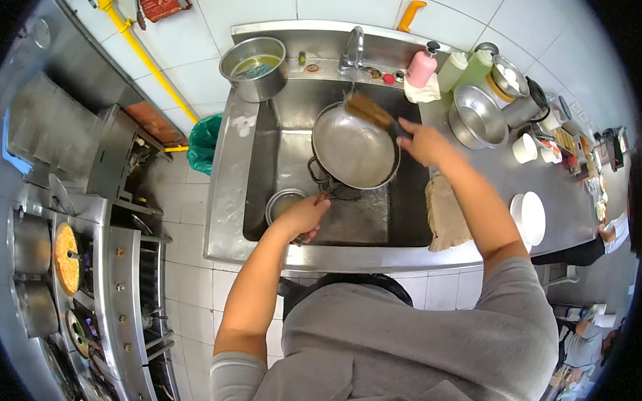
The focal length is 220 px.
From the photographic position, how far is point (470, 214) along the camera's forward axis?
0.322 metres

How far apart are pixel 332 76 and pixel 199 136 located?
77.8cm

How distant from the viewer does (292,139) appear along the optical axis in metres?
1.022

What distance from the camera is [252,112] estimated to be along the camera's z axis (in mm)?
610

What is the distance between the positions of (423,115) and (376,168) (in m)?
0.244

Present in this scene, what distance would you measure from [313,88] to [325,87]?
2.04 inches

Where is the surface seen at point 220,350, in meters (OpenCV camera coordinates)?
(-0.165, 0.254, 0.276)

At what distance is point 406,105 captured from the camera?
68.0 cm

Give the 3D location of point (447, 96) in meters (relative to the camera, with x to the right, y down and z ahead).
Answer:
(0.481, -0.389, 0.662)

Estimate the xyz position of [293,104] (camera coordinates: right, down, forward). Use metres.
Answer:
(-0.113, -0.409, 0.868)

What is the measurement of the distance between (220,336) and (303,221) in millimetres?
272

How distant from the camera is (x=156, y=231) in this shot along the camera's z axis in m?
1.391

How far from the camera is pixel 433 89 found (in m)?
0.658

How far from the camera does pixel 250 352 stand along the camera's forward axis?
0.955 ft

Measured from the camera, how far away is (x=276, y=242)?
38.4 centimetres

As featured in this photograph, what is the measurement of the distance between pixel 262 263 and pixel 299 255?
25.3cm

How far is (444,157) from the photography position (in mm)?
349
